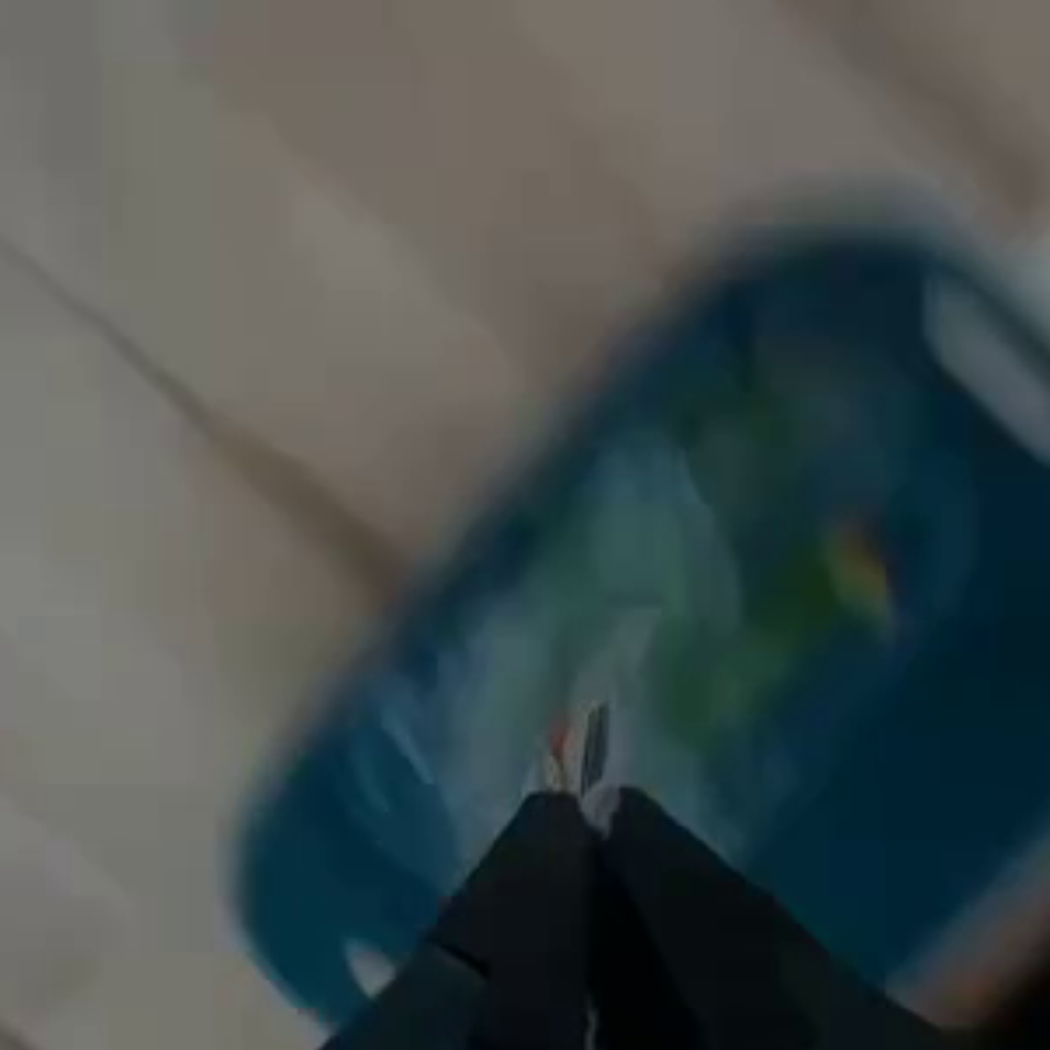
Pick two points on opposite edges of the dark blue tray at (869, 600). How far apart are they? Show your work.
True size: about 10.3 cm
Edge pixels: (495, 511), (961, 914)
Apparent size = sqrt((961 - 495)^2 + (914 - 511)^2) = 616 px
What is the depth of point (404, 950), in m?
0.203
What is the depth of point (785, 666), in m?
0.215
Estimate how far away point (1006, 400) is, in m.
0.189
